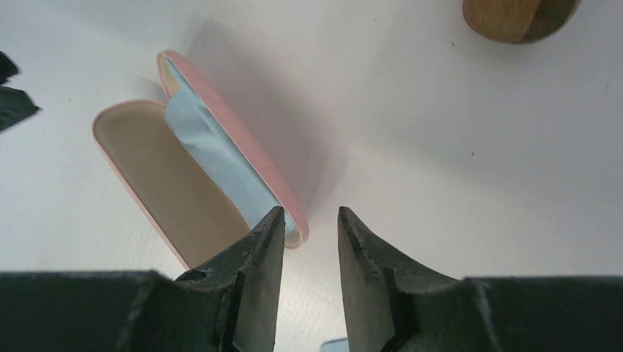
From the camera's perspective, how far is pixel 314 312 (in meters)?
0.245

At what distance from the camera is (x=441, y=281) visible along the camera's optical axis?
0.221 ft

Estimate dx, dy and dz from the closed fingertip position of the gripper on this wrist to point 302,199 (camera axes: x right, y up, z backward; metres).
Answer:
(-0.007, -0.001, -0.091)

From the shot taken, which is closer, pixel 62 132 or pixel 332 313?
pixel 332 313

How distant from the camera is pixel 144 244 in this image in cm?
26.9

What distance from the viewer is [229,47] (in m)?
0.244

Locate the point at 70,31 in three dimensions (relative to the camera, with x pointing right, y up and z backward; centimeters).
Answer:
(-20.9, 12.5, -26.9)

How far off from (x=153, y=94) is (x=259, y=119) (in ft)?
0.310

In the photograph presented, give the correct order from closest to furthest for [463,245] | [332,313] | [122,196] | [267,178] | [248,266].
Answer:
[248,266] < [267,178] < [463,245] < [332,313] < [122,196]

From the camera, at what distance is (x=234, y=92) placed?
9.65 inches

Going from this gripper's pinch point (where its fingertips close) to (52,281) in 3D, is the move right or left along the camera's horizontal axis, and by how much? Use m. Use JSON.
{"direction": "left", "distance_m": 0.026}

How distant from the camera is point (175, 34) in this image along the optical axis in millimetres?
251

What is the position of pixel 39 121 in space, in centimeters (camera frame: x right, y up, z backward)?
(-24.7, 4.9, -28.0)

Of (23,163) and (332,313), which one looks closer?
(332,313)

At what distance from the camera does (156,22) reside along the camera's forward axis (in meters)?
0.254

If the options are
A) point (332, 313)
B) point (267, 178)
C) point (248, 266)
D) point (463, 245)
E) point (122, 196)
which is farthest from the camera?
point (122, 196)

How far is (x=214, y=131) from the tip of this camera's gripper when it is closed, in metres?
0.099

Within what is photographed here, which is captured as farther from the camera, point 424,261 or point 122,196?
point 122,196

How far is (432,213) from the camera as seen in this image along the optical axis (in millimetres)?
224

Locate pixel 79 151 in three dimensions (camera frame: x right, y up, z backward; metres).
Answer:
(-0.206, 0.022, -0.275)

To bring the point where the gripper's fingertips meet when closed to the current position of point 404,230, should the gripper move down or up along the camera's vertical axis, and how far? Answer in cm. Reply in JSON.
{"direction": "down", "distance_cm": 2.2}

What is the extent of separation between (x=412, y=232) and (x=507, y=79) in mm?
121

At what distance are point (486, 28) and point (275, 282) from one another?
19.3 centimetres

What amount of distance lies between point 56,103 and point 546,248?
40.6 cm

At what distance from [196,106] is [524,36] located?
209 mm

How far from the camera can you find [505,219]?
215 mm

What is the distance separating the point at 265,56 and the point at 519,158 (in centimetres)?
19.4
